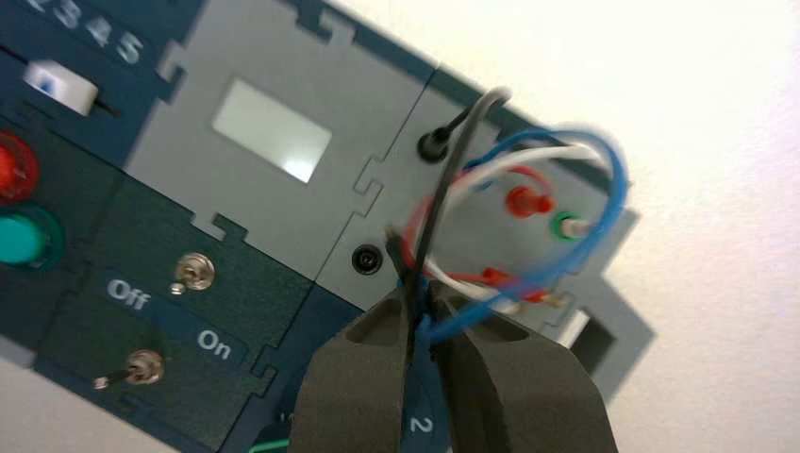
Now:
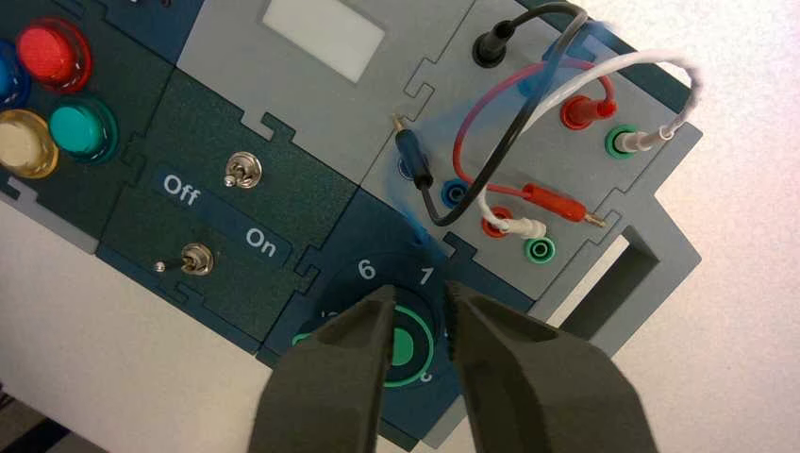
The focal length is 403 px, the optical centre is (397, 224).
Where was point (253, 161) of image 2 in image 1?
[204, 262]
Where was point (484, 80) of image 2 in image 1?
[430, 176]
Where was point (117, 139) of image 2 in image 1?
[61, 246]
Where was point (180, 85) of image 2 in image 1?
[128, 190]
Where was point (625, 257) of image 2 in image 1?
[585, 333]
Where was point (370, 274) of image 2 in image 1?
hidden
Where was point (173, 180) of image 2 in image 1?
[120, 285]
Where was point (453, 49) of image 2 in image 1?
[398, 148]
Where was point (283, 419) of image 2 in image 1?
on the gripper
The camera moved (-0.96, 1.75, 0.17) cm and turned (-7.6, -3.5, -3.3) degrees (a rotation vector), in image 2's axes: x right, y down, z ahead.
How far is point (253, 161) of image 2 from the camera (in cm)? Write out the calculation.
Same point in image 1: (204, 262)
Lens distortion: small
Corrected for the turn = (204, 262) rotated by (7.6, 3.5, 3.3) degrees = (233, 198)
Shift in y = 198 - 161 = 37 px
Pixels from centre = 198 - 224 = -26 px
Depth = (focal length * move down - pixels from centre * move ahead) / shift = (403 * 1.75 - (-26) * 0.17) / 37 = (705.25 - (-4.42)) / 37 = 709.67 / 37 = 19.2 cm
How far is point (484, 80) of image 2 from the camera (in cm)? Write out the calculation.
Same point in image 1: (430, 176)
Lens distortion: small
Corrected for the turn = (430, 176) rotated by (7.6, 3.5, 3.3) degrees = (460, 123)
Shift in y = 123 - 80 = 43 px
Pixels from centre = 123 - 224 = -101 px
Depth = (focal length * move down - pixels from centre * move ahead) / shift = (403 * 1.75 - (-101) * 0.17) / 43 = (705.25 - (-17.17)) / 43 = 722.42 / 43 = 16.8 cm
